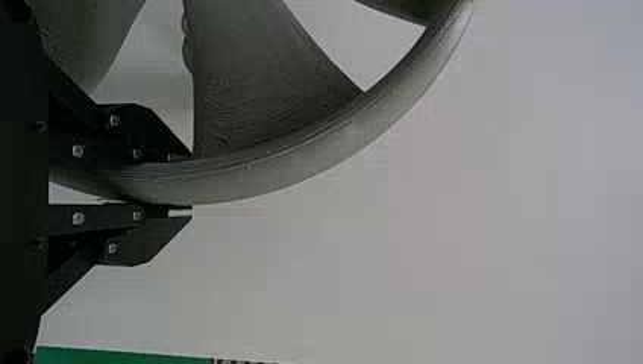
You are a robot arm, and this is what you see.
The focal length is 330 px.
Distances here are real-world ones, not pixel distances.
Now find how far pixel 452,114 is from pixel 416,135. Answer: 4.8 centimeters
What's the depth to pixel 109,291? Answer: 33.1 centimeters
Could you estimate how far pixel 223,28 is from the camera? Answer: 14.2 centimeters
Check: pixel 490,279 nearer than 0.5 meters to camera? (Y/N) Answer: Y
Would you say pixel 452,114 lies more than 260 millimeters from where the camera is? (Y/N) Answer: Y
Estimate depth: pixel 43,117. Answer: 8.0 centimeters
